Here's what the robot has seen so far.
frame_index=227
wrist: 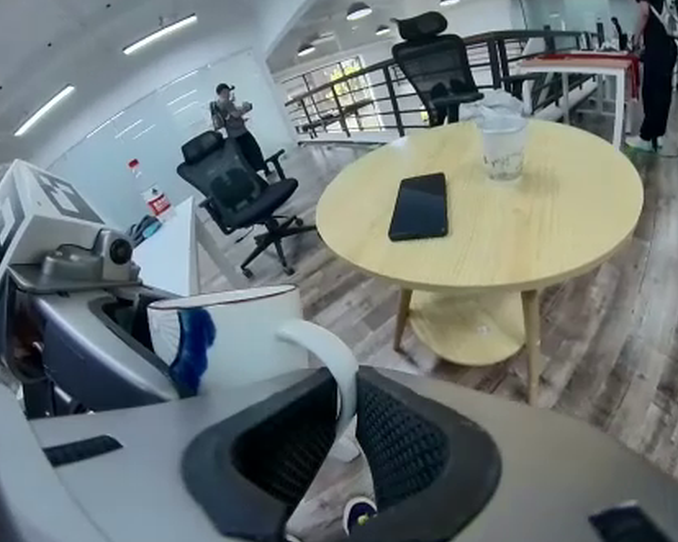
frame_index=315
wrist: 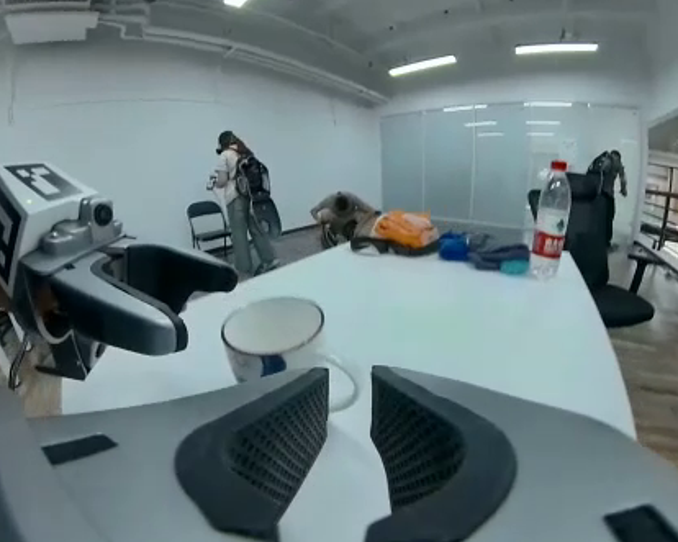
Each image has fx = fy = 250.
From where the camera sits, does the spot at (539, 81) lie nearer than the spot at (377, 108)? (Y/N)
Y

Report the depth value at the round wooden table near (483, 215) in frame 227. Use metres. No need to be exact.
Approximately 0.3 m

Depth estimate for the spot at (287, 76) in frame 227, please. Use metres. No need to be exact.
Approximately 4.8 m

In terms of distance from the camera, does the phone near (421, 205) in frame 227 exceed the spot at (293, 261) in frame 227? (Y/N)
N

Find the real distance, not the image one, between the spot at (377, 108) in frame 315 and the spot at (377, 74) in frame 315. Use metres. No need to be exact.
Approximately 0.8 m

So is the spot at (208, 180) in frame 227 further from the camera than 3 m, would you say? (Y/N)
N

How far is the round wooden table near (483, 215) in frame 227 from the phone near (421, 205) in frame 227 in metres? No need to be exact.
Approximately 0.1 m

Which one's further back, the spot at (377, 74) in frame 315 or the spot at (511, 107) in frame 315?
The spot at (377, 74) in frame 315

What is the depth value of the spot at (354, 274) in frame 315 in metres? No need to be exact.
Approximately 0.5 m

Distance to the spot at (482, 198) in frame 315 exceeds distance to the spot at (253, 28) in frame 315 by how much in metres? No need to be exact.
Approximately 1.9 m

